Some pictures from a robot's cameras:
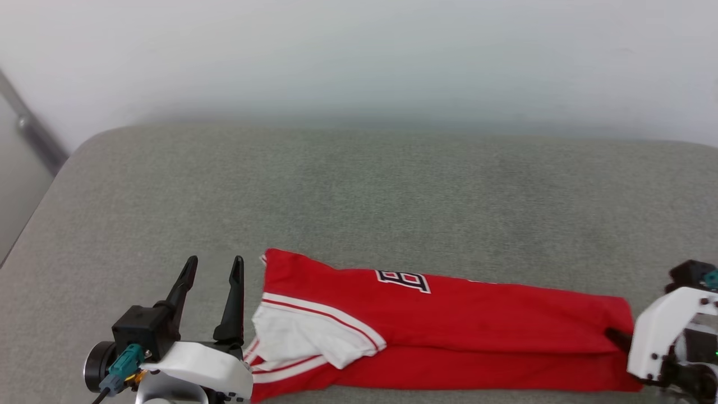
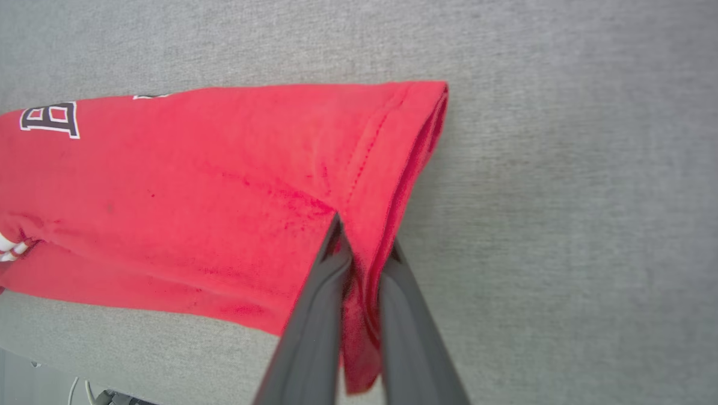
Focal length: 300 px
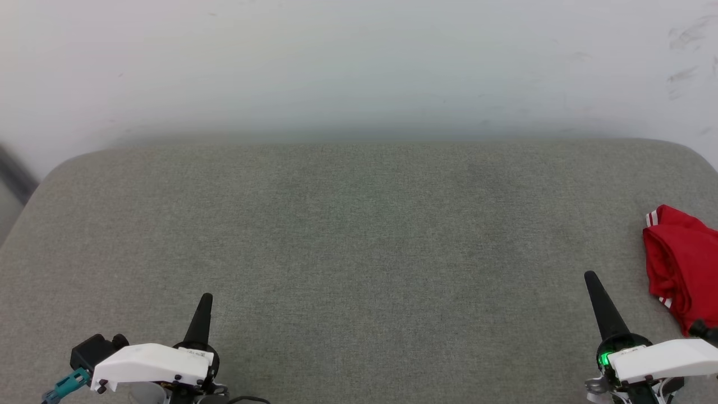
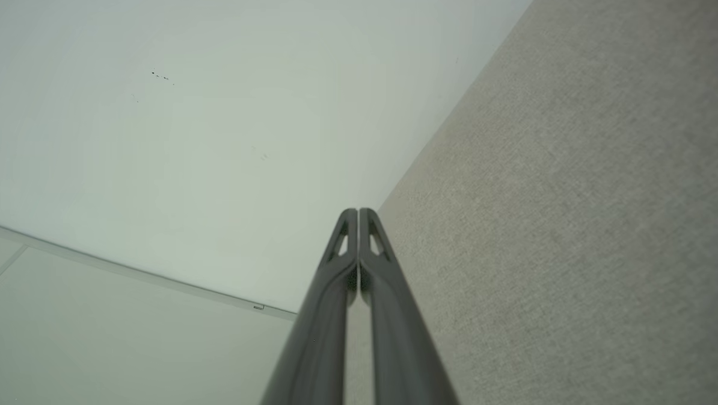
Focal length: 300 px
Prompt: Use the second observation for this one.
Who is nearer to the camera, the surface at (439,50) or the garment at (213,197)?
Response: surface at (439,50)

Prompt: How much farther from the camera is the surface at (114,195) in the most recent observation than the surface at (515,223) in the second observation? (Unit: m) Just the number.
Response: 0.613

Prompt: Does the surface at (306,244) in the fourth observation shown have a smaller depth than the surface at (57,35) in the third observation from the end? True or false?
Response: False

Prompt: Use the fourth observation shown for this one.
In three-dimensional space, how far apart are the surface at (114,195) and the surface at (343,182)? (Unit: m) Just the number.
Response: 0.604

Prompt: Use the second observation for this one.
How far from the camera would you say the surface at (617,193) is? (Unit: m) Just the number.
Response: 0.122

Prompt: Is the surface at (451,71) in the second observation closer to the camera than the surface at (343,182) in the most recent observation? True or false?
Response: True

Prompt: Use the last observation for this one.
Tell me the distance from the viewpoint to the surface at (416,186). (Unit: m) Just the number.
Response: 0.409

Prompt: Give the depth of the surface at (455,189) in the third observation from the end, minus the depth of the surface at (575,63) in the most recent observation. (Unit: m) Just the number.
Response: -0.086

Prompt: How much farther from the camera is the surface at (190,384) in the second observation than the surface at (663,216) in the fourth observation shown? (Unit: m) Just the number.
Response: 0.045

